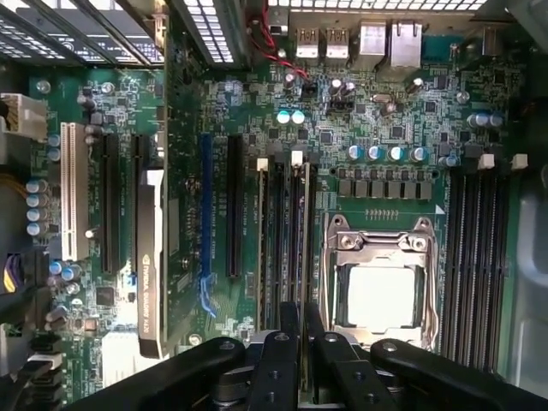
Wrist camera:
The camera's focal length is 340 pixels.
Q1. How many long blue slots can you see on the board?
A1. There is one long blue slot.

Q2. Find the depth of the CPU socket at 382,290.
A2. about 9 inches

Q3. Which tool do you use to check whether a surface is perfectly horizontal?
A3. A spirit level

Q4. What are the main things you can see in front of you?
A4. Motherboard, graphics card, CPU socket, memory slots, black gripper

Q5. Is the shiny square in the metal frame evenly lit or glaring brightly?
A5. Glaring brightly

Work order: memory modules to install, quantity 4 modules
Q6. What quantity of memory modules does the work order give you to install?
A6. The work order says to install 4 modules.

